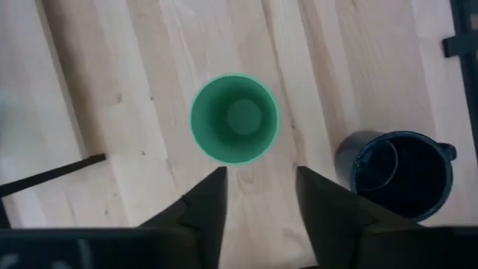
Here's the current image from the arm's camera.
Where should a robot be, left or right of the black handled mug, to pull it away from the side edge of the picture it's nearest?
left
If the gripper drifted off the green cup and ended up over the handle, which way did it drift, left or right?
right
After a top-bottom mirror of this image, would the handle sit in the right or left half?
right
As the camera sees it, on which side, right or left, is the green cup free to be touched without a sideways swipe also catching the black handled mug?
left
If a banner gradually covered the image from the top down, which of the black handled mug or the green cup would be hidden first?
the green cup
